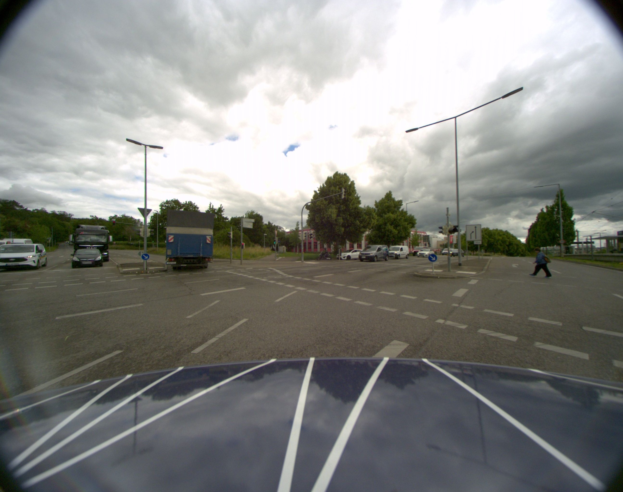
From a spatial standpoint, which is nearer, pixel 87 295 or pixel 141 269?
pixel 87 295

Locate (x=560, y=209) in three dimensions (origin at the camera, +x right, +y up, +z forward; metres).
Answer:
(38.69, 6.05, 34.13)

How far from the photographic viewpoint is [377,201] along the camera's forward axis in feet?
144

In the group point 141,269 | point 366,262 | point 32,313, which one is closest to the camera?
point 32,313

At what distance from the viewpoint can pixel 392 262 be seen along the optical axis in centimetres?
2291

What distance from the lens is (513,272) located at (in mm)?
14306

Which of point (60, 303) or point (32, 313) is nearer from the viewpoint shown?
point (32, 313)

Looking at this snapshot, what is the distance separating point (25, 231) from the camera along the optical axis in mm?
55551

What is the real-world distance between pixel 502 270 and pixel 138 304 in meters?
20.1

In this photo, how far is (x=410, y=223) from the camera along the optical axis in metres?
42.0

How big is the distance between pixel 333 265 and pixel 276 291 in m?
12.3

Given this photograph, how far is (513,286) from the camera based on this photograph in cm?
924

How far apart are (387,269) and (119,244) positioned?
96.6 meters

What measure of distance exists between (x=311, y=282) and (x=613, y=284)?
13350mm

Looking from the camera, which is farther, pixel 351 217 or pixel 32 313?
pixel 351 217

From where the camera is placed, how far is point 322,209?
2975 centimetres

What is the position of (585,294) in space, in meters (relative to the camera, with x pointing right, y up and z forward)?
(9.52, -1.61, 7.62)

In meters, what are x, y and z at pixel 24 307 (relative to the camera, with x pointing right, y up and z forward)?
(-8.35, -1.70, 6.33)

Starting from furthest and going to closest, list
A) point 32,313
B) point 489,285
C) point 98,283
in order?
1. point 98,283
2. point 489,285
3. point 32,313

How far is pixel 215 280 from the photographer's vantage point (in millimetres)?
10829

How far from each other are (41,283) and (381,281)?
53.5ft

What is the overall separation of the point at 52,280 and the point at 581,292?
76.6 feet

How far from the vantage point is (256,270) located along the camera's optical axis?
50.4 ft
